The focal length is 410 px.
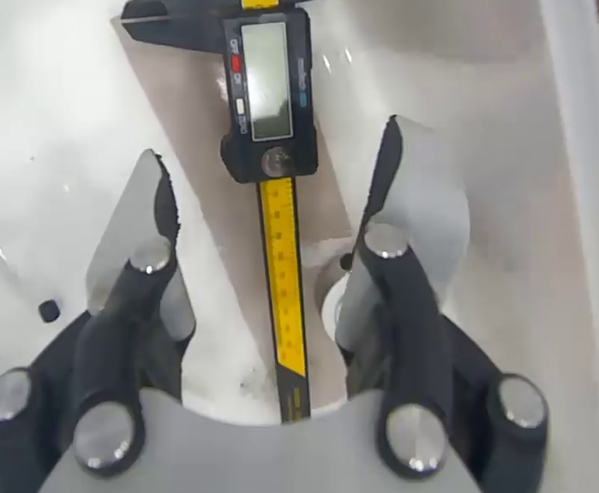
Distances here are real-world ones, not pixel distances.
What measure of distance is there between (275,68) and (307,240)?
0.080 metres

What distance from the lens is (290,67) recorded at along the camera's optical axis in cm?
13.0

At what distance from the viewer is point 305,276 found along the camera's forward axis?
194 mm

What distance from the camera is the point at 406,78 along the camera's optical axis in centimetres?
15.1

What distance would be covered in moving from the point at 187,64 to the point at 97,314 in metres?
0.098

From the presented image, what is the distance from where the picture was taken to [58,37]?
12.5cm

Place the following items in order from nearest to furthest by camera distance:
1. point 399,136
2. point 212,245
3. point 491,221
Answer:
1. point 399,136
2. point 491,221
3. point 212,245

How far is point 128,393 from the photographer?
6.7cm

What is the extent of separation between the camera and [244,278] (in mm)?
191

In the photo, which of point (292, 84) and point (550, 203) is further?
point (292, 84)

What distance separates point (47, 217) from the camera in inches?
6.28

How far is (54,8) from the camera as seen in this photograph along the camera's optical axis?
0.393 feet

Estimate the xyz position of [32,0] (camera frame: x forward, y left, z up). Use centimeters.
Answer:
(11.7, 9.0, 8.1)

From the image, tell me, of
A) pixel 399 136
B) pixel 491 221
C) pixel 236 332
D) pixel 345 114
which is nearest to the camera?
pixel 399 136

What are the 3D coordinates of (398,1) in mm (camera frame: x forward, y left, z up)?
(138, -38, 89)

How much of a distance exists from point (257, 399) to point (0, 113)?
0.182 meters

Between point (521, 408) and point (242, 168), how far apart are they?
10.6 centimetres

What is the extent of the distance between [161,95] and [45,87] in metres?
0.042

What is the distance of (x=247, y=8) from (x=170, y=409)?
114 mm

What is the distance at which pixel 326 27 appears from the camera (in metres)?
0.139

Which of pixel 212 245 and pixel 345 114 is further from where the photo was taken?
pixel 212 245

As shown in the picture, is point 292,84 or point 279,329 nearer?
point 292,84

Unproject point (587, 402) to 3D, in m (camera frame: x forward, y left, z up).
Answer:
(0.128, -0.081, -0.044)
